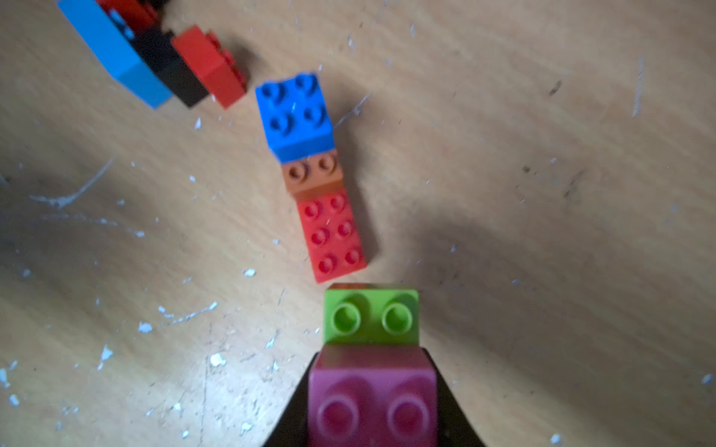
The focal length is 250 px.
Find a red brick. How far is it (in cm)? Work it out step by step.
Position in the image: (333, 236)
Edges: (306, 242), (356, 228)
Size in the image = sqrt((356 - 306)^2 + (242 - 228)^2) = 52 px
Actual size: about 3.1 cm
Distance from the camera = focal length * actual size / size in the image = 250 * 3.1 / 52 = 14.9 cm
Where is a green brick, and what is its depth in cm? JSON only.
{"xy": [370, 317], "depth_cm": 8.1}
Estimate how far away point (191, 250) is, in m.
0.169
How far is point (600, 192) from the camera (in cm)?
18.9
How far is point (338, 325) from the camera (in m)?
0.080
